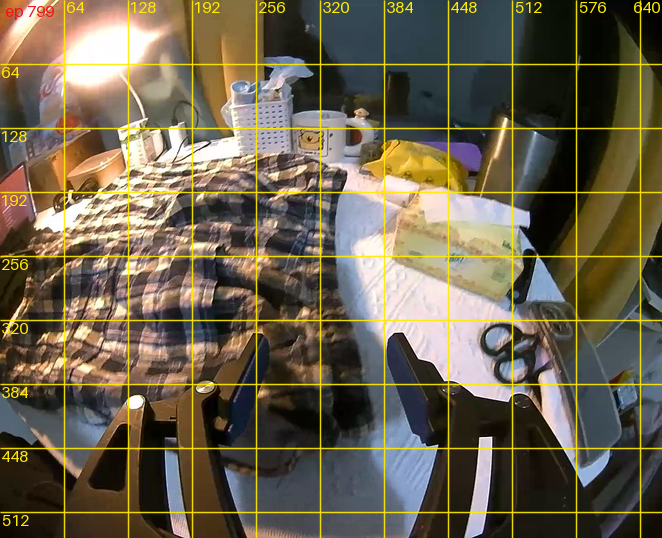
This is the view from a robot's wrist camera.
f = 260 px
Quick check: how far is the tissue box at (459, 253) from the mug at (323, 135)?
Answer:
approximately 300 mm
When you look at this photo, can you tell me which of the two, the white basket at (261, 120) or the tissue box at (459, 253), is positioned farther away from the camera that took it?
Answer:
the white basket
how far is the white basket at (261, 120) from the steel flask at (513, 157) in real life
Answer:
approximately 367 mm
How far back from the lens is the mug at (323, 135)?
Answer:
approximately 377 mm
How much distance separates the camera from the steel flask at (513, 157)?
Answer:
approximately 201 mm
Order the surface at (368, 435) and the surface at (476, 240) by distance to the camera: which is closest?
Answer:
the surface at (368, 435)
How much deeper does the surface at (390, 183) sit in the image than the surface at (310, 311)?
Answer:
approximately 133 mm
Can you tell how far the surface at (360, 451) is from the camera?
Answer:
approximately 132 mm
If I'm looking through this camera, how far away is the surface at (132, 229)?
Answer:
approximately 266 mm
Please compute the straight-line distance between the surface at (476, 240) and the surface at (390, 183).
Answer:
approximately 154 mm
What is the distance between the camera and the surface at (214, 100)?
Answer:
approximately 398 mm
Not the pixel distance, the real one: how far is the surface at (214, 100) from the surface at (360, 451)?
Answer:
approximately 591 mm
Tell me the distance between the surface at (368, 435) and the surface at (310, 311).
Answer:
approximately 94 mm
